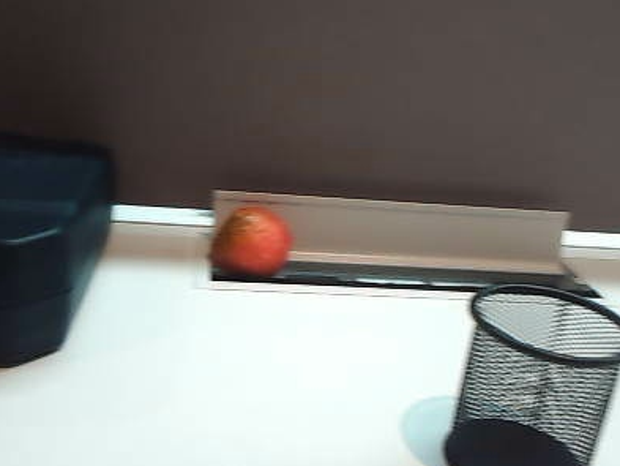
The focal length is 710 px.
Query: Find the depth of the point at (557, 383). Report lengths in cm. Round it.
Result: 37 cm.
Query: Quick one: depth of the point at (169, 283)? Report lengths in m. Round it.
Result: 0.62 m.
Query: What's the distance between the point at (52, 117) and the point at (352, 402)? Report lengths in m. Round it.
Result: 0.41 m.
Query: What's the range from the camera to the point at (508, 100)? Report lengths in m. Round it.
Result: 0.73 m.
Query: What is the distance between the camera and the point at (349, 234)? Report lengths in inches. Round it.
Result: 29 in.
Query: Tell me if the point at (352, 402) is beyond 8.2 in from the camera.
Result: Yes.
